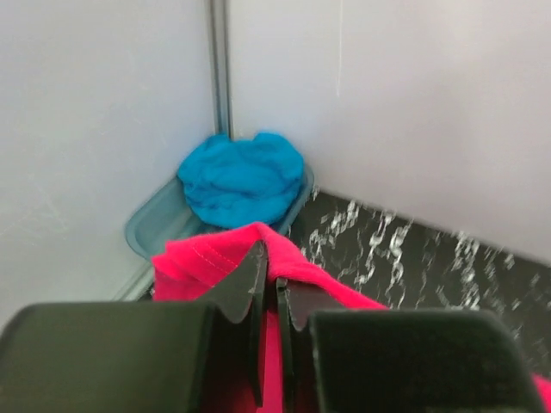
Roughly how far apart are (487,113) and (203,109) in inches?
19.65

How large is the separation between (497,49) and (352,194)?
365 mm

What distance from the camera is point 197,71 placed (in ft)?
1.981

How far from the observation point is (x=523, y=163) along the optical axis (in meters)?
0.547

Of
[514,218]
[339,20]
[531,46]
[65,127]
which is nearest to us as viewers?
[65,127]

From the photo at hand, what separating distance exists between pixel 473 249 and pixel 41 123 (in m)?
0.746

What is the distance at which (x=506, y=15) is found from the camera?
43.5 cm

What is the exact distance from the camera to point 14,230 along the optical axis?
386 millimetres

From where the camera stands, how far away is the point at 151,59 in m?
0.492

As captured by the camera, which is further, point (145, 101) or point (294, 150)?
point (294, 150)

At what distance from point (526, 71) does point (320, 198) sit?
0.416 metres

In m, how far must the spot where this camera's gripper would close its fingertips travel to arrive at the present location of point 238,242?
0.017

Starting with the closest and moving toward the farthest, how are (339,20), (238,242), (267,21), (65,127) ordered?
(238,242) → (65,127) → (339,20) → (267,21)

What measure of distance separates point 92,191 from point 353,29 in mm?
462

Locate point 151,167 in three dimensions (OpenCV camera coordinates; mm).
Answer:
(-217, -73, 577)

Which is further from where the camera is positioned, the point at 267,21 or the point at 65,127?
the point at 267,21

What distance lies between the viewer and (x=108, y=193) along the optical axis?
0.504 metres

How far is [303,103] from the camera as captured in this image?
0.640 m

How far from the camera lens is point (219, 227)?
0.670 meters

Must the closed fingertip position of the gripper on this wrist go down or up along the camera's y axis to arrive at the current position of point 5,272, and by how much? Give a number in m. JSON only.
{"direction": "down", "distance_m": 0.055}

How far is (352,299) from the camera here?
8.4cm

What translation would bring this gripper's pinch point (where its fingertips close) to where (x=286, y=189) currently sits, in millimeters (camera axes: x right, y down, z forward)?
(22, -61, 551)

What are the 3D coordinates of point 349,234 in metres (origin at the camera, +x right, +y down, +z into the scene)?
(0.146, 0.050, 0.680)

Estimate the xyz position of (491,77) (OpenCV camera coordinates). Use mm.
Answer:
(314, -195, 486)

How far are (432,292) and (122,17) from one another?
0.638 meters

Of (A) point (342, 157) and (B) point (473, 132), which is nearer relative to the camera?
(B) point (473, 132)

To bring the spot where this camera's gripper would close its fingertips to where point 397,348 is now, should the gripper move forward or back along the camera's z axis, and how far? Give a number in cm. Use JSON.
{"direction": "back", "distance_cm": 11.7}
